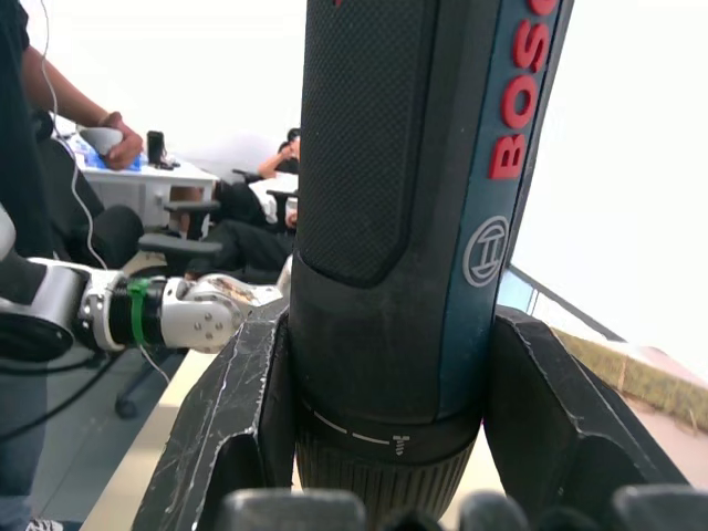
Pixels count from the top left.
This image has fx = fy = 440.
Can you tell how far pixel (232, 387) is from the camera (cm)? 6.3cm
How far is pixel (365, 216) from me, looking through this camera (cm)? 6.1cm
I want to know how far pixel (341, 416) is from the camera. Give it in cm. 7.4cm
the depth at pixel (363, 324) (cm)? 6.6cm
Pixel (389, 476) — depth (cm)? 7.6cm
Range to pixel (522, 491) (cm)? 6.8cm
